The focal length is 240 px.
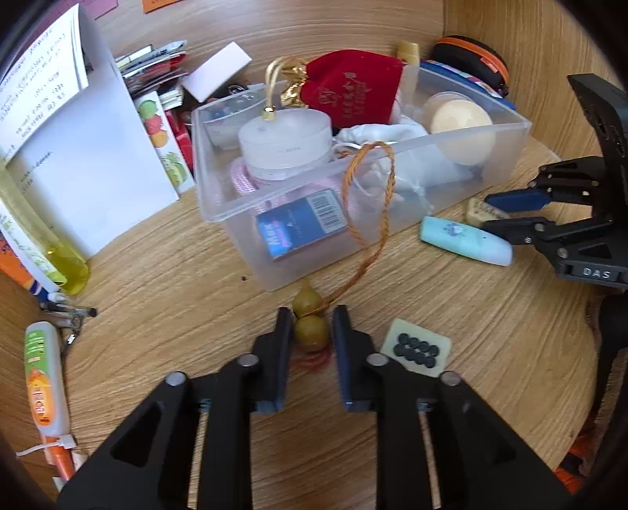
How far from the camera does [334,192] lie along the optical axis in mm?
99

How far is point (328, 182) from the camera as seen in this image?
9.2 centimetres

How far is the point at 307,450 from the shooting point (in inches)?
3.48

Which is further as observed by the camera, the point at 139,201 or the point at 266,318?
the point at 139,201

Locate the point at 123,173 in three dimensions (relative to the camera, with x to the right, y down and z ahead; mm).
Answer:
(-170, -71, 157)

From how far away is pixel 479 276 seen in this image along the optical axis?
134 mm

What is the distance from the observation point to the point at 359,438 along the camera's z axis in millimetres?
90

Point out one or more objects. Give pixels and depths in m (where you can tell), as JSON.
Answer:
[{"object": "clear plastic bin", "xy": [506, 130]}, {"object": "gourd charm", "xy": [311, 328], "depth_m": 0.111}, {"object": "light-blue tube", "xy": [465, 240], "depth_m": 0.136}, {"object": "mahjong tile", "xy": [417, 347], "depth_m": 0.100}, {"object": "yellow bottle", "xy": [59, 251]}, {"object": "orange-green tube", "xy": [41, 377]}]

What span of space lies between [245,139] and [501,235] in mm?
190

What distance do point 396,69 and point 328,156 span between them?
0.245 ft

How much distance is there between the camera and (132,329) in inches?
5.14

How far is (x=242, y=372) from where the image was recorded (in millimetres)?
70

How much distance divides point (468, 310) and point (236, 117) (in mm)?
247

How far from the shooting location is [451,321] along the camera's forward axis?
0.120 meters

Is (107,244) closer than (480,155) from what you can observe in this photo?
No

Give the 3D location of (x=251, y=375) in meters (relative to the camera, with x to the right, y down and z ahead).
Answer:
(-0.021, 0.041, 0.072)

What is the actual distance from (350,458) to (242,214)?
121 millimetres

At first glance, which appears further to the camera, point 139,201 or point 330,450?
point 139,201
